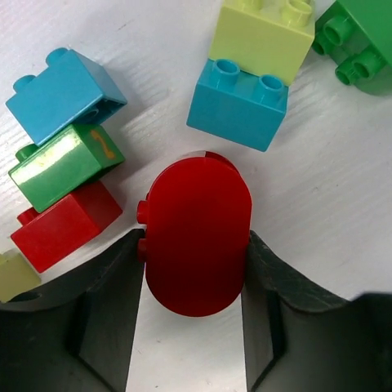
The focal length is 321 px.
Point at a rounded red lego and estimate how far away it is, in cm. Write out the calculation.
Position in the image: (197, 209)
Edge pixels: (187, 315), (197, 156)
Size in the image = sqrt((197 - 187)**2 + (315 - 156)**2) = 159 px
Physical size ~ 6.3 cm
Depth = focal length * physical size / size in the image = 321 * 6.3 / 159 = 12.7 cm
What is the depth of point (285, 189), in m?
0.145
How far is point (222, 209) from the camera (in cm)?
11.8
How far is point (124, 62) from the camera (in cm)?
13.5
